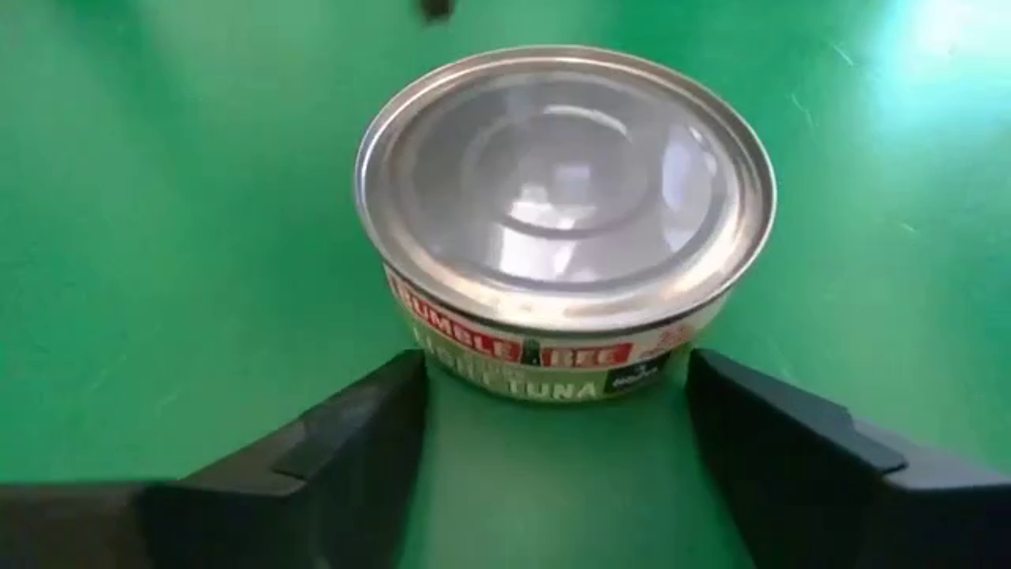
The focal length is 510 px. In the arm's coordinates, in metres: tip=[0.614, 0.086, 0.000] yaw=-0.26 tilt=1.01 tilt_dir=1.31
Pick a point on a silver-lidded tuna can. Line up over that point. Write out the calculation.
Silver-lidded tuna can: pixel (564, 206)
Where the gripper would land: (565, 371)
Offset right in the picture ≈ -0.002 m
Offset up in the picture ≈ 0.018 m
Picture right, in the arm's axes = (cos(yaw), sin(yaw)) = (cos(-0.26), sin(-0.26)) = (0.966, -0.257)
Picture up, in the arm's axes = (-sin(yaw), cos(yaw)) = (0.257, 0.966)
Move = offset right × picture right + offset up × picture up = -0.002 × (0.966, -0.257) + 0.018 × (0.257, 0.966) = (0.003, 0.018) m
Target = tip + move = (0.614, 0.086) + (0.003, 0.018) = (0.617, 0.104) m
Distance to move = √(0.003² + 0.018²) = 0.018 m
Lined up already (within 0.02 m)? 0.018 < 0.02, so yes
